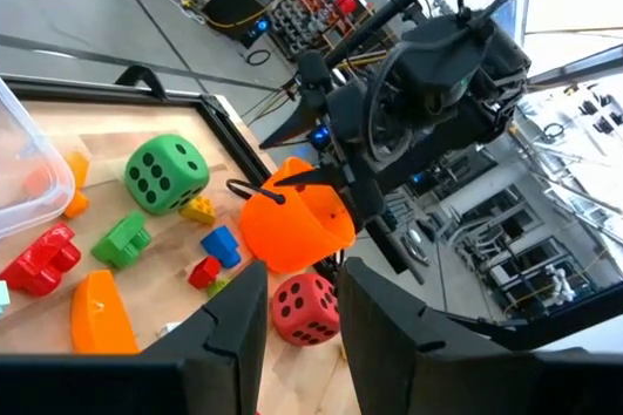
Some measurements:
**Does moving the green die near x=166, y=179 a short way to the left in the image take it farther from the red block near x=33, y=274?**
No

**In the camera's view, would moving the gripper a little to the left bring it sideways nearer to the green die near x=166, y=179?**
Yes

